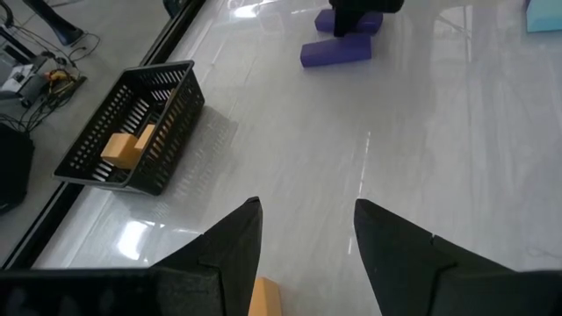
From the camera's point of view, is the point at column 342, row 27 more than 20 inches away? (yes/no)
No
Guess how far the point at column 71, row 26 is from the lens. Report lengths in inches. Roughly is fine.
123
I want to know how far the point at column 149, row 207 is from the camera. Report lengths in inches. Roughly is fine.
11
How far are the point at column 149, row 207 and the point at column 149, row 17 from each other? Report lengths in inches. Roughly is fine.
125
